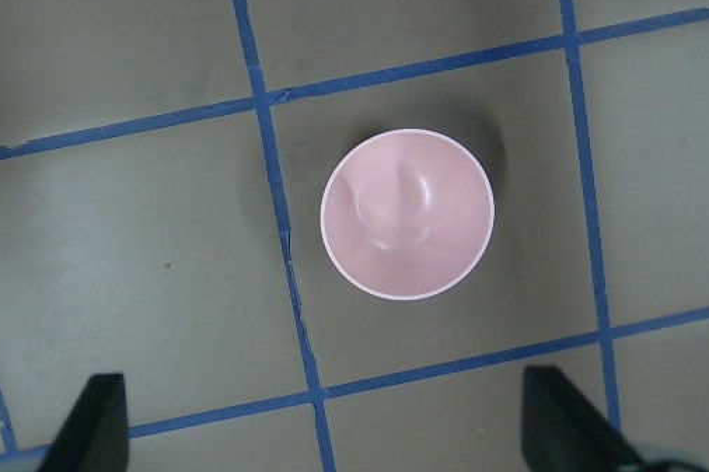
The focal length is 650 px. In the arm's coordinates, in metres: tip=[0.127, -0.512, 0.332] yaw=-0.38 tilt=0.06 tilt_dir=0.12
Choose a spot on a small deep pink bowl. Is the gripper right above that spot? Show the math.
Small deep pink bowl: at (407, 200)
Going straight down, the gripper lands at: (270, 194)
Offset right in the picture ≈ 0.103 m
Offset up in the picture ≈ -0.007 m
Picture right, in the arm's axes = (cos(yaw), sin(yaw)) = (cos(-0.38), sin(-0.38)) = (0.929, -0.371)
Picture up, in the arm's axes = (-sin(yaw), cos(yaw)) = (0.371, 0.929)
Move = offset right · picture right + offset up · picture up = 0.103 · (0.929, -0.371) + (-0.007) · (0.371, 0.929) = (0.093, -0.045) m
Goal = tip + move = (0.127, -0.512) + (0.093, -0.045) = (0.220, -0.557) m
Distance to move = √(0.093² + (-0.045)²) = 0.103 m
Lined up (within 0.02 m)? 0.103 ≥ 0.02, so no
